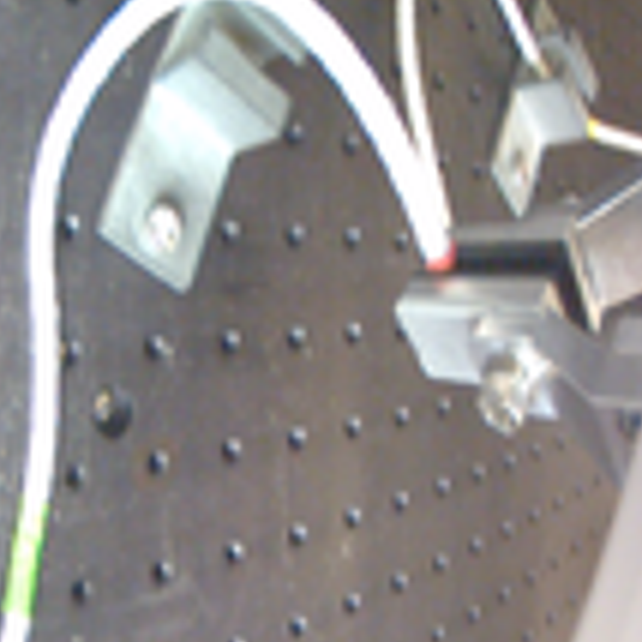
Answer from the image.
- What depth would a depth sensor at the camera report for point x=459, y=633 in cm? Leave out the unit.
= 26.0
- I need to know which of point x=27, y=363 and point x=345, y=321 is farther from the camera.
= point x=345, y=321
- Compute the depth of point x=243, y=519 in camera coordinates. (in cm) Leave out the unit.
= 18.9
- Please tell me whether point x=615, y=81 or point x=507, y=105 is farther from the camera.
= point x=615, y=81
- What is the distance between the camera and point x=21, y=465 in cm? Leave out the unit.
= 14.5
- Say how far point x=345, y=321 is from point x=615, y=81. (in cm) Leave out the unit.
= 25.4
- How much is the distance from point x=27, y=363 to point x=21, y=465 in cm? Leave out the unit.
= 2.0
